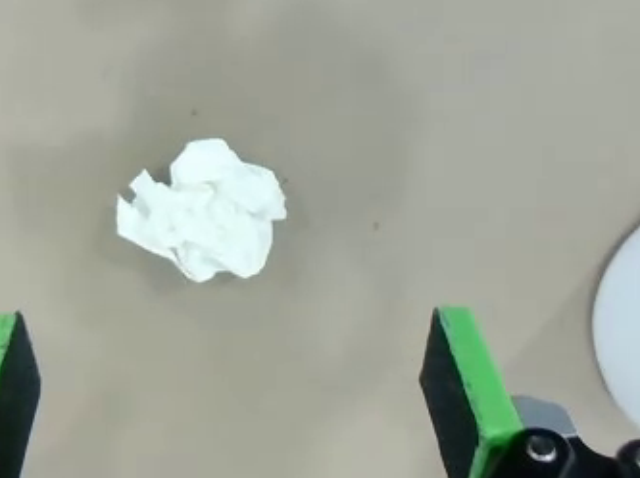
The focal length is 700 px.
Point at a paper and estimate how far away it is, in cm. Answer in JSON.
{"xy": [206, 221], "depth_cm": 25.9}
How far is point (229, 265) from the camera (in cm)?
26.3
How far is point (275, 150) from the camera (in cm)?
27.1
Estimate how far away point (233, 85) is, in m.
0.26
